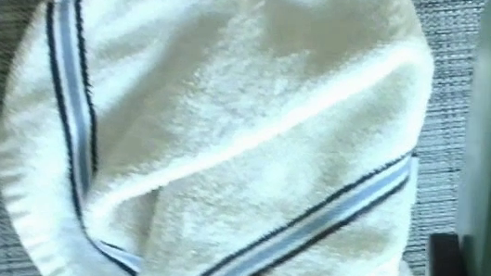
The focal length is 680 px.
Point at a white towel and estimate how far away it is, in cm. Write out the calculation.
Location: (218, 89)
Opposite edges: (16, 231), (432, 70)
Size in pixels = sqrt((432 - 16)**2 + (231 - 70)**2) = 446 px
Real size ~ 21.6 cm
Depth = focal length * real size / size in pixels = 680 * 21.6 / 446 = 32.9 cm
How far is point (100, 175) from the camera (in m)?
0.339
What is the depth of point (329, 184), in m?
0.349
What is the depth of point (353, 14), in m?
0.325
